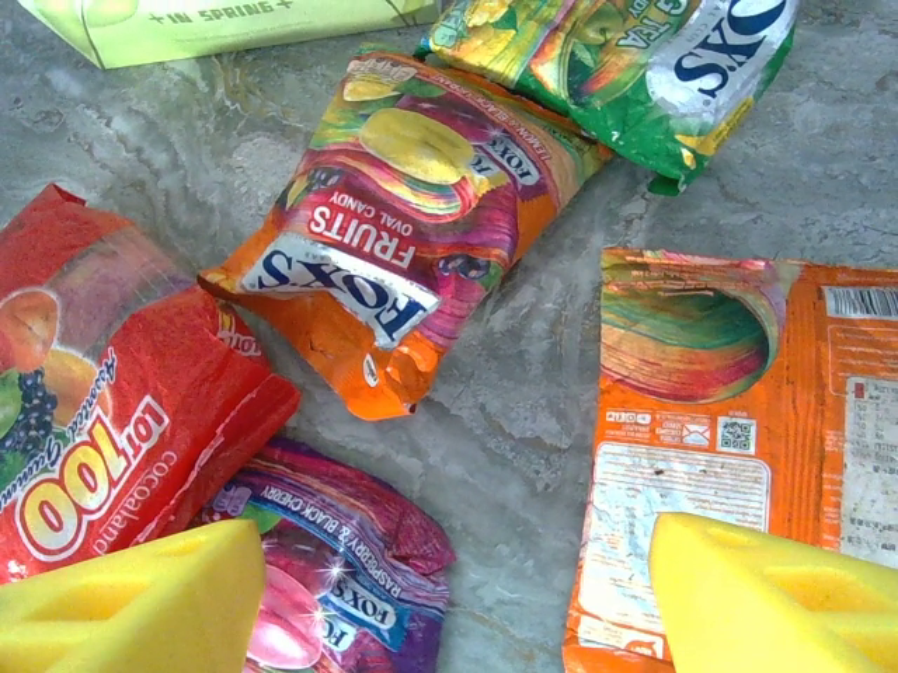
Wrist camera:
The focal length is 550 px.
<question>Which side of the image, right or left, is farther from the orange packet located at (x=730, y=421)?</question>
<answer>left</answer>
<question>After mirroring the image left-to-right, is the orange packet located at (x=730, y=421) on the right or left side?</question>
<answer>left</answer>
<question>If the purple packet located at (x=337, y=575) were removed, would the number of items to the right of the gripper, from the camera's view, go down?</question>
<answer>no</answer>
